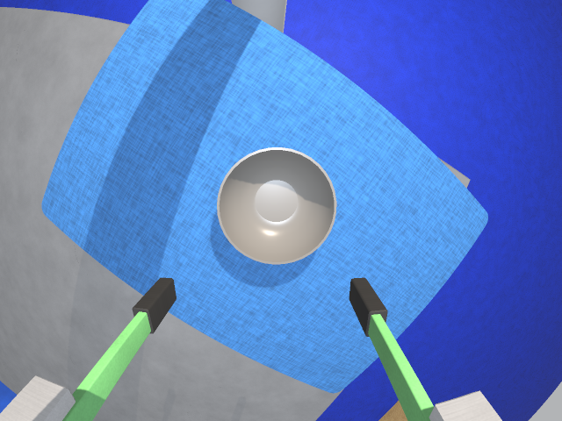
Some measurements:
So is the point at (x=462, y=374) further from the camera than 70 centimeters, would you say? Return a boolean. true
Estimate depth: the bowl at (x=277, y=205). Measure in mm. 377 millimeters
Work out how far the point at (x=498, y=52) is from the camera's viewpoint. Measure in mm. 1042 millimeters
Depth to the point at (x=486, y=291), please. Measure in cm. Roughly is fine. 135 centimeters
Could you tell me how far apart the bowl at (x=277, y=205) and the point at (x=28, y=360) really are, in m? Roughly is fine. 0.79 meters
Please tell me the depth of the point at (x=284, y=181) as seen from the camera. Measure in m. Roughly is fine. 0.37 meters
